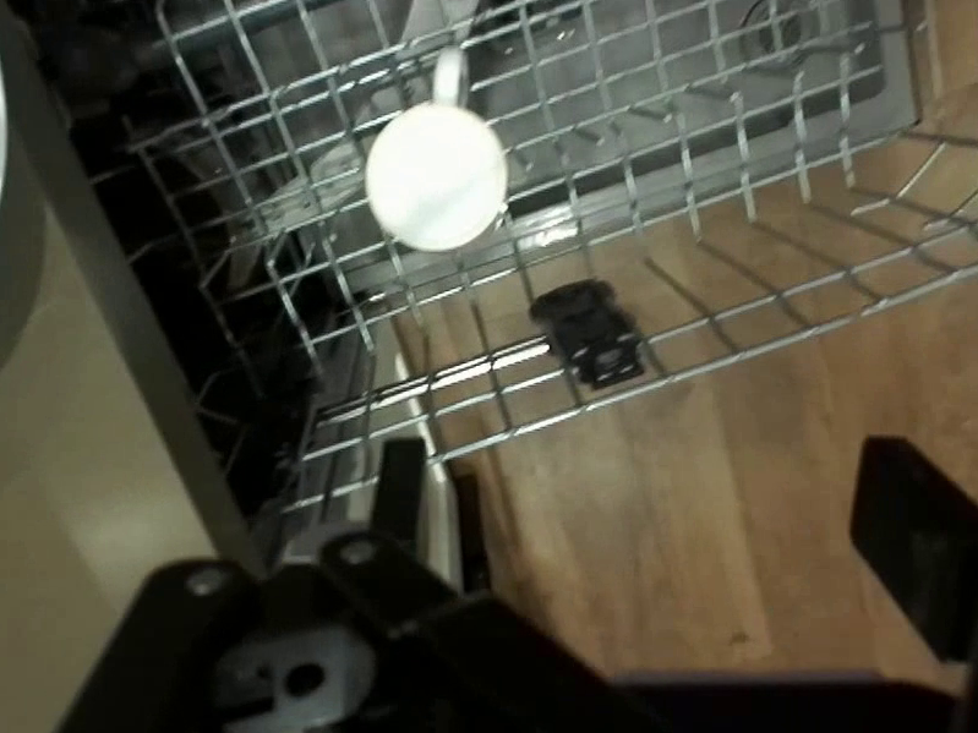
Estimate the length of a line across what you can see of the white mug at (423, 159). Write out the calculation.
Actual size ≈ 7.9 cm
Opposite edges: (366, 184), (493, 131)
Size in the image = √((493 − 366)² + (184 − 131)²) = 138 px
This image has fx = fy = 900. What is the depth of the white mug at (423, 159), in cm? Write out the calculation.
Depth = focal length × actual size / size in the image = 900 × 7.9 / 138 = 51.5 cm
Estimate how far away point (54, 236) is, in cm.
29.7
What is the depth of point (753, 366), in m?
1.351
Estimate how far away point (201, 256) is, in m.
0.625
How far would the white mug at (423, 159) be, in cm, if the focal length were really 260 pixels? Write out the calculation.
Depth = focal length × actual size / size in the image = 260 × 7.9 / 138 = 14.9 cm
